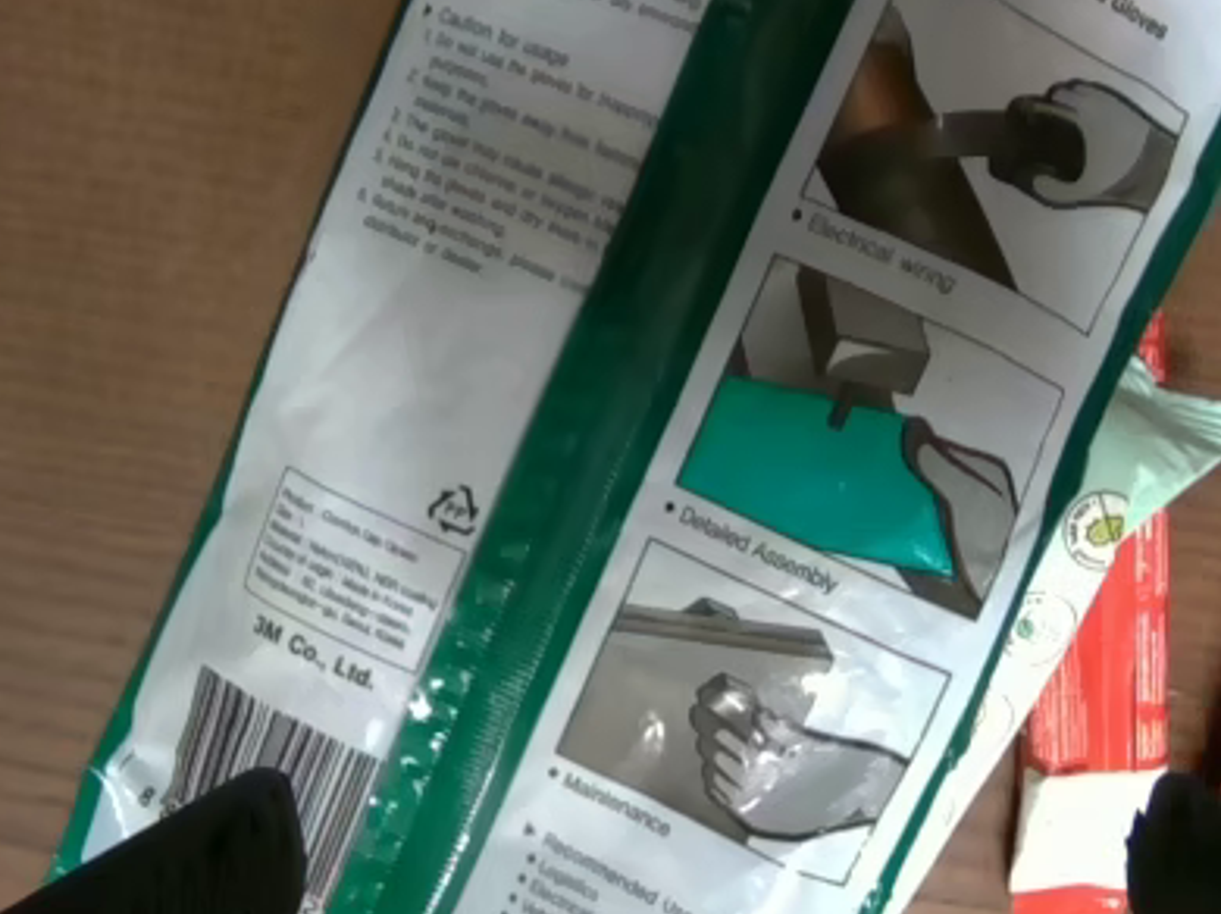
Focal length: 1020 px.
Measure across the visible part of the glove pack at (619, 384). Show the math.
Real size ≈ 12.7 cm
Endpoints: (303, 254), (1033, 554)
Size in pixels = √((1033 − 303)² + (554 − 254)²) = 789 px
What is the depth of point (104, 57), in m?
0.173
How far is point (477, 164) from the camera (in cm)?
15.7
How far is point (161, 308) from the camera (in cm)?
17.8
